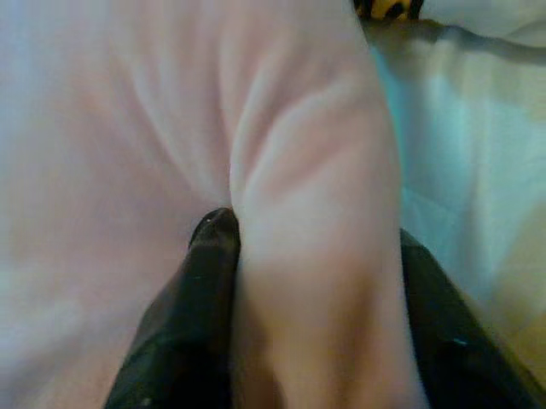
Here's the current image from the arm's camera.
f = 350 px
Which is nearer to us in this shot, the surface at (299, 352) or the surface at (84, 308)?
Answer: the surface at (299, 352)
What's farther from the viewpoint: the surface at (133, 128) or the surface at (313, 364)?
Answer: the surface at (133, 128)
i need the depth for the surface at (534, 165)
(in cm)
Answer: 12.2 centimeters
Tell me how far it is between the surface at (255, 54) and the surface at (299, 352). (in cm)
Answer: 7.0 centimeters
